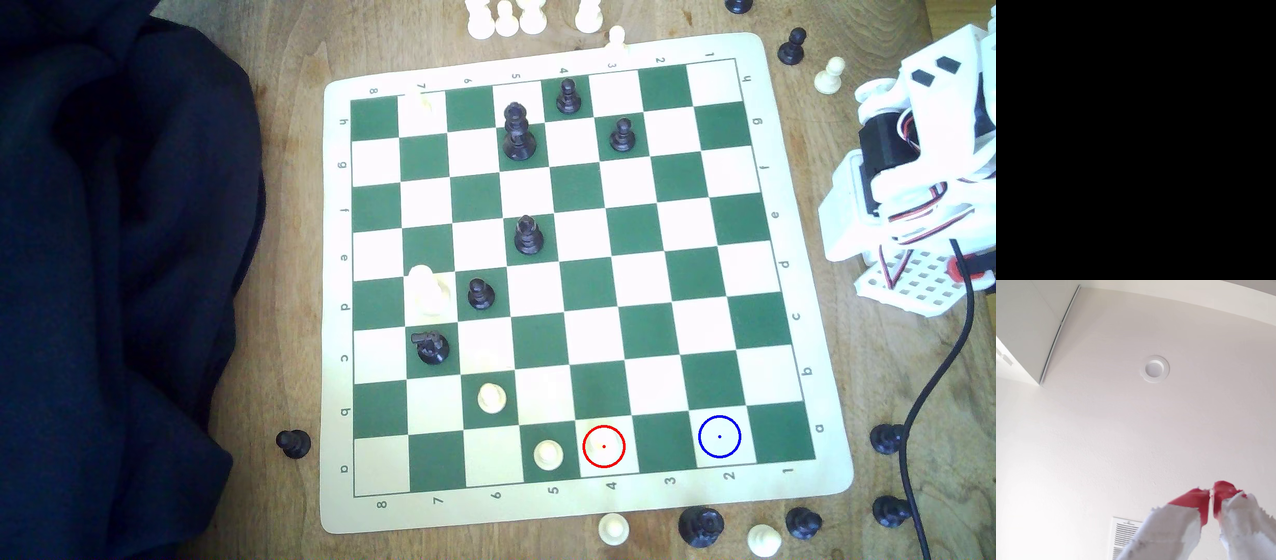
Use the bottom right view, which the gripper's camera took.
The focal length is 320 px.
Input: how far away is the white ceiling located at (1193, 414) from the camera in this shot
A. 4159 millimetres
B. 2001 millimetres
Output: B
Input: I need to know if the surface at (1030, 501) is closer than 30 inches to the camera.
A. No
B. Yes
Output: A
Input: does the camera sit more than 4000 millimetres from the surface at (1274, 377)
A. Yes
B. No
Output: B
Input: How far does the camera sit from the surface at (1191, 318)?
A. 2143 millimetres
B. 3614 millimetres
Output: A
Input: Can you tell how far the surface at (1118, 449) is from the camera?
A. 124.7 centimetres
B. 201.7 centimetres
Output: B
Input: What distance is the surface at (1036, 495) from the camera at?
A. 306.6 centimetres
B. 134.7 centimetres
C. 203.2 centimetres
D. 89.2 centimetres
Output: C
